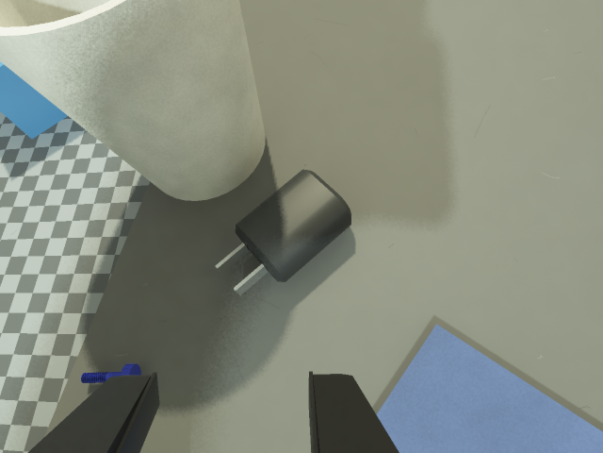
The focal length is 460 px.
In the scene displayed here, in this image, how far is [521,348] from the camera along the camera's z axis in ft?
0.539

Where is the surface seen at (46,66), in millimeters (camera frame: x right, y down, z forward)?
(-70, -44, 127)

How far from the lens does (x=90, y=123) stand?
6.17 inches

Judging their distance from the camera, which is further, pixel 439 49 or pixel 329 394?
pixel 439 49

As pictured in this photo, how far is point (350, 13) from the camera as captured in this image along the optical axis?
0.253m

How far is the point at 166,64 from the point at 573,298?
16.1cm

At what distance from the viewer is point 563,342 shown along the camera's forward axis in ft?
0.534

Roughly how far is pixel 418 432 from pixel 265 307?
2.87 inches

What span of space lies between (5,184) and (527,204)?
256 mm

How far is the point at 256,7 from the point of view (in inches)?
10.59

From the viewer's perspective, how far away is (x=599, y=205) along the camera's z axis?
0.597ft

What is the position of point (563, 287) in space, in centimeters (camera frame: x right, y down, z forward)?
(9.7, 2.2, 17.1)

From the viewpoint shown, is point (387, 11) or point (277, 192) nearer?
point (277, 192)

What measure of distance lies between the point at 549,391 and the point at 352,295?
0.075 meters

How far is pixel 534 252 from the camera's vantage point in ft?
0.585

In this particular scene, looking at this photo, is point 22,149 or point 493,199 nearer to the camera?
point 493,199

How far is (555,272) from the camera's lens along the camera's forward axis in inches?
6.84

